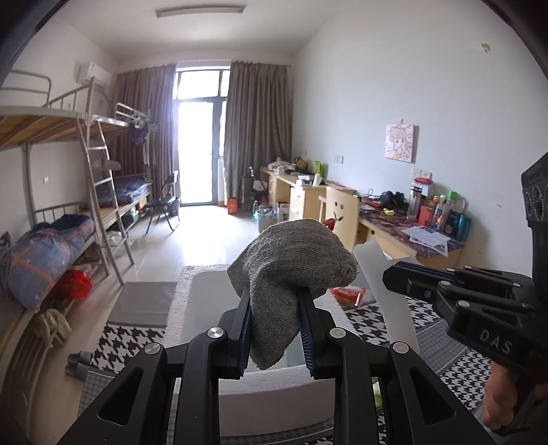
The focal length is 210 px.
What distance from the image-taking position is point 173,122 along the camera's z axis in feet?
9.418

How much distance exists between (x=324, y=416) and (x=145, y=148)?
3498 mm

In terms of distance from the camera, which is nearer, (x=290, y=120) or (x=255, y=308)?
(x=255, y=308)

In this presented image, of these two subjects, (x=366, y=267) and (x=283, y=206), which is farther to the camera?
(x=283, y=206)

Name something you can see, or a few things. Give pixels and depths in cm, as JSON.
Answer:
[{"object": "grey knitted cloth", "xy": [291, 270], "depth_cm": 10.6}, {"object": "open white foam box", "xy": [192, 301], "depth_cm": 21.1}]

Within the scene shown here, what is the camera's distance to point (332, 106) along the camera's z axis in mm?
2127

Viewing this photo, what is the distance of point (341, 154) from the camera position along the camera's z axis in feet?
6.911

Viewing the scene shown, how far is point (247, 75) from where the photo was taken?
9.372ft

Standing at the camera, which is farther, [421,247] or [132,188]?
[132,188]

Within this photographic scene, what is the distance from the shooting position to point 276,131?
341.1cm

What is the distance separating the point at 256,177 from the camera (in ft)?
10.867

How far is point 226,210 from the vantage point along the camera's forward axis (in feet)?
11.546

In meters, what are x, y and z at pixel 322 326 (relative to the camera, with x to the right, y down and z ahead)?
(0.020, 0.037, 0.081)

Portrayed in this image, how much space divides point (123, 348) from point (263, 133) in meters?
3.711

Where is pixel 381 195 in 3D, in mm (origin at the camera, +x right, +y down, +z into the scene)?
(749, -302, 1342)

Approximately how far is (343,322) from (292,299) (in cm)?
11.1

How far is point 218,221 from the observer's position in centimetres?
303.3

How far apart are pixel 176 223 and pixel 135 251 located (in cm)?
89.7
